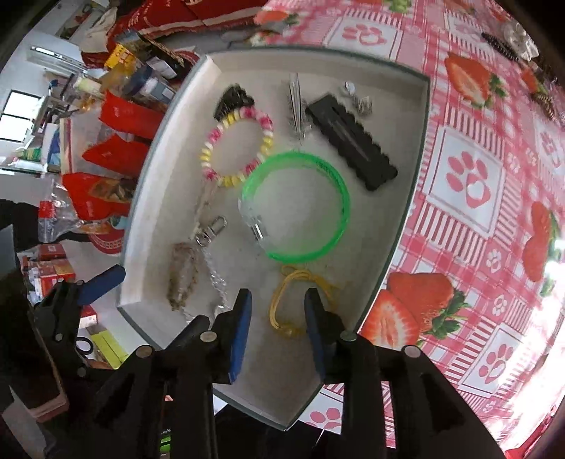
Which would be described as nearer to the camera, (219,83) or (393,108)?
(393,108)

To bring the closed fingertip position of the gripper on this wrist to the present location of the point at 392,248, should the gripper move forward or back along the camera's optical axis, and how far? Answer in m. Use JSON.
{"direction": "back", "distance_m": 0.020}

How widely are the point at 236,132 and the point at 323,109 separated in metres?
0.075

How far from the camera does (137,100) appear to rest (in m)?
0.382

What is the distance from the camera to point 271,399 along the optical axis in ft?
0.502

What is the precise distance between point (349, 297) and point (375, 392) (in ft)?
0.311

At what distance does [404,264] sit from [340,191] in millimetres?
69

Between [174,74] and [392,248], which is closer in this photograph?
[392,248]

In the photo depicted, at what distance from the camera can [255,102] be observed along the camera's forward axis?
0.163 m

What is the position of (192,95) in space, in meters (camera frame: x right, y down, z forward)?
(-0.085, -0.146, 0.170)

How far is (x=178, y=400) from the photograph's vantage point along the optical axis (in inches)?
1.85

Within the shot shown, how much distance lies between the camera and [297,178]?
15.2cm

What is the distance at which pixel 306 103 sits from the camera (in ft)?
0.488

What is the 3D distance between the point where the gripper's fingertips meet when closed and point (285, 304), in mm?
29

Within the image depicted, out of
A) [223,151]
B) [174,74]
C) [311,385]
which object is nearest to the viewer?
[311,385]

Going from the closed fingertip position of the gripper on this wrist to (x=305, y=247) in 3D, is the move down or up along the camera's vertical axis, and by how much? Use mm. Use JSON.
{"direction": "up", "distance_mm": 32}

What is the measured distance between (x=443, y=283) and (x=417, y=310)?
0.092ft

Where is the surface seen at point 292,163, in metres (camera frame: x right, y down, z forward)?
(0.011, -0.056, 0.152)

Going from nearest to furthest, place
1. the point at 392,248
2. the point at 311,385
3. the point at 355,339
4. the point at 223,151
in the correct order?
1. the point at 355,339
2. the point at 392,248
3. the point at 311,385
4. the point at 223,151

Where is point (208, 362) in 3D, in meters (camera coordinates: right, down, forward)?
(-0.025, 0.045, 0.068)

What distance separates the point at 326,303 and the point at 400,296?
55 mm

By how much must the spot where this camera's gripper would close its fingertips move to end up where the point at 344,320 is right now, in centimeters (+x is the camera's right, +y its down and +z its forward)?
(4.7, 2.0, 1.2)

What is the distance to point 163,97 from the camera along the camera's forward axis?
0.417 metres

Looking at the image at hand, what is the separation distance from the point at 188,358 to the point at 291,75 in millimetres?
211

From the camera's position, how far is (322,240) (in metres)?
0.147

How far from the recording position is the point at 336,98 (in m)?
0.134

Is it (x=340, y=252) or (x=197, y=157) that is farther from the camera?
(x=197, y=157)
